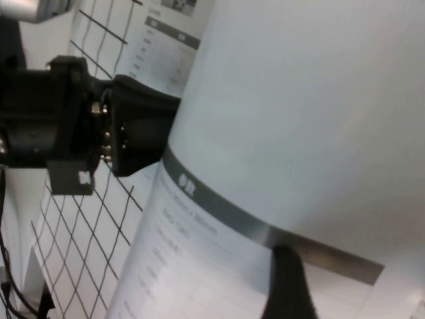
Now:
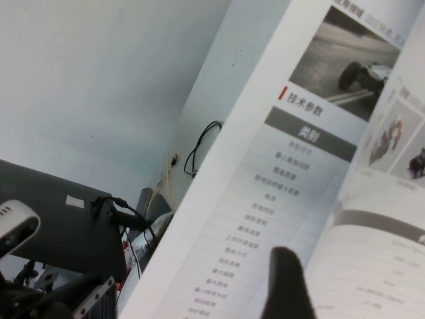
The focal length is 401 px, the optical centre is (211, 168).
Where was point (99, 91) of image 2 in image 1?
out of view
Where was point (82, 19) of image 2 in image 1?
out of view
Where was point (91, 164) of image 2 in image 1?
out of view
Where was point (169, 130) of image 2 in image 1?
out of view
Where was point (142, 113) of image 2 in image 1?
out of view
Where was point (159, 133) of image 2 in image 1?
out of view
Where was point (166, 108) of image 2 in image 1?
out of view
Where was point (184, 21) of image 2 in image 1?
out of view
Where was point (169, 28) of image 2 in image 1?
out of view
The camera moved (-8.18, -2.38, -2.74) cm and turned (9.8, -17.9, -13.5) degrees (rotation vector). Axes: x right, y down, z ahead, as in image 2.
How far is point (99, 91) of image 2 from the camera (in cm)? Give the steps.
In image 1: out of view, so can't triangulate
Depth by eye ≈ 122.5 cm
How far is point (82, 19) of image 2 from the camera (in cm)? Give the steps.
In image 1: out of view, so can't triangulate
Depth by eye ≈ 111.0 cm
